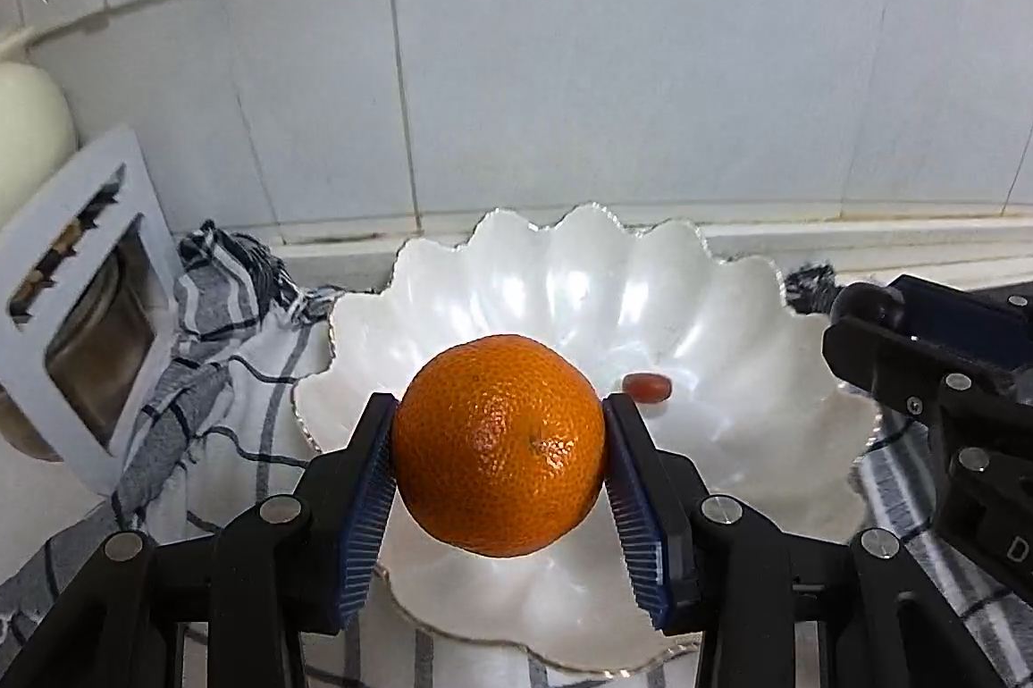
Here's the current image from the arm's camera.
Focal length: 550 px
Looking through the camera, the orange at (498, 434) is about 94 millimetres away.
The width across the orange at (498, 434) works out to 41 millimetres.
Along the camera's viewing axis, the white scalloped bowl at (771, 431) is 272 millimetres out.
